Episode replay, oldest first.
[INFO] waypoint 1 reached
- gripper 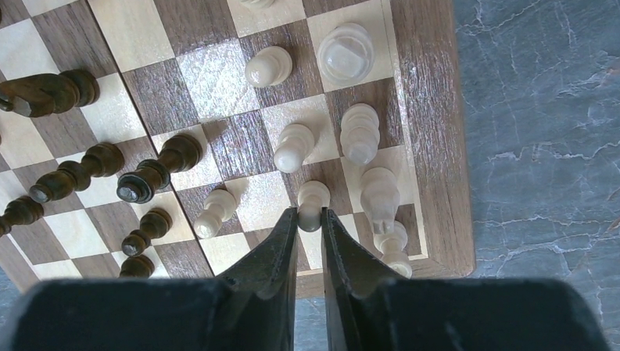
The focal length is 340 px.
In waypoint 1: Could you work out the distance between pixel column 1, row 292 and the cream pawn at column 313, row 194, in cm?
28.1 cm
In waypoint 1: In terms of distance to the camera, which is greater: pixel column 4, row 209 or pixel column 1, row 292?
pixel column 1, row 292
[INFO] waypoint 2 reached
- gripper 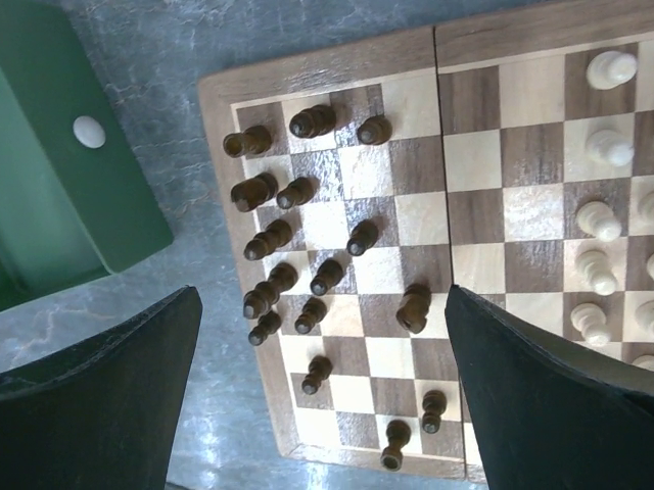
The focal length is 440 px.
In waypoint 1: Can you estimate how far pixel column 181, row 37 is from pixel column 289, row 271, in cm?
11.2 cm
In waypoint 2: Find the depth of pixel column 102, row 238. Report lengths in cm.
28.3 cm
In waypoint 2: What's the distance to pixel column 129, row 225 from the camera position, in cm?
30.5 cm
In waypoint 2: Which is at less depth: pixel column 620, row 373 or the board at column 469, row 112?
pixel column 620, row 373
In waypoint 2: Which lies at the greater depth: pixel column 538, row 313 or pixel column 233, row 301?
pixel column 233, row 301
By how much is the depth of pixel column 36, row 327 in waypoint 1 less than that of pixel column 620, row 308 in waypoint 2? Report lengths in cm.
20.2 cm
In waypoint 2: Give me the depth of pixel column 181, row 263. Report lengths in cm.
34.7 cm
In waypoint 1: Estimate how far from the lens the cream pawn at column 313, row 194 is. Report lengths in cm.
16.0 cm
